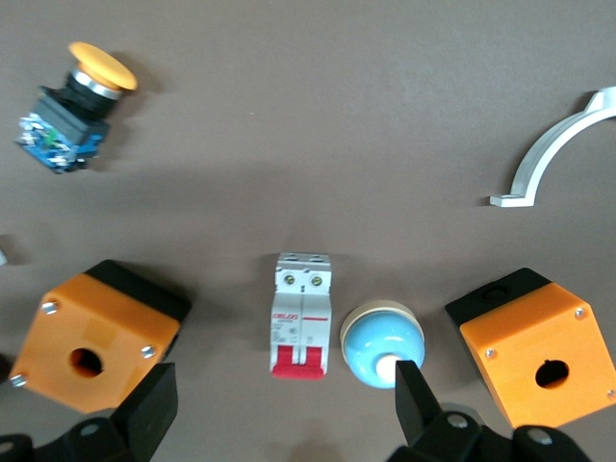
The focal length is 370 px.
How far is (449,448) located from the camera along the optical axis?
0.093 metres

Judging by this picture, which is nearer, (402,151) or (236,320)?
(402,151)

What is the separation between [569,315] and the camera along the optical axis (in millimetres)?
223

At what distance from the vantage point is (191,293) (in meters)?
0.289

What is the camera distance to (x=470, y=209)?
0.271 m

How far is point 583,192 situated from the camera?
0.267 meters

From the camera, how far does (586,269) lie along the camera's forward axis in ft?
0.926

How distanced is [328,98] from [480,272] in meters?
0.172

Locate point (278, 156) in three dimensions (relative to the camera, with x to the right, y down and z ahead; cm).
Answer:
(-2.2, -5.3, 26.2)

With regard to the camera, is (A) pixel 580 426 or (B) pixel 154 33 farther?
(A) pixel 580 426

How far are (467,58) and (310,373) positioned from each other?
0.228 meters

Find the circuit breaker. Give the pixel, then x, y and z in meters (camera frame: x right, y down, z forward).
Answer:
(300, 314), at (-0.006, 0.049, 0.222)

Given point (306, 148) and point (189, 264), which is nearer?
point (306, 148)

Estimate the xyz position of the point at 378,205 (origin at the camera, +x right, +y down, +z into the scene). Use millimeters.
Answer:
(50, -20, 270)

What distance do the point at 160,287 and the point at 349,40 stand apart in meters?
0.224

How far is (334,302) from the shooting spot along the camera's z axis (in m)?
0.290

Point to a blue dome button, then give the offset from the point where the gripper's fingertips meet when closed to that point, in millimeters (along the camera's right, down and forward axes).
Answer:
[382, 345], offset (61, 18, 93)

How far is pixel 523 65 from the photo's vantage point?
0.808ft

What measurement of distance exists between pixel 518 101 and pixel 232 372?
295 mm
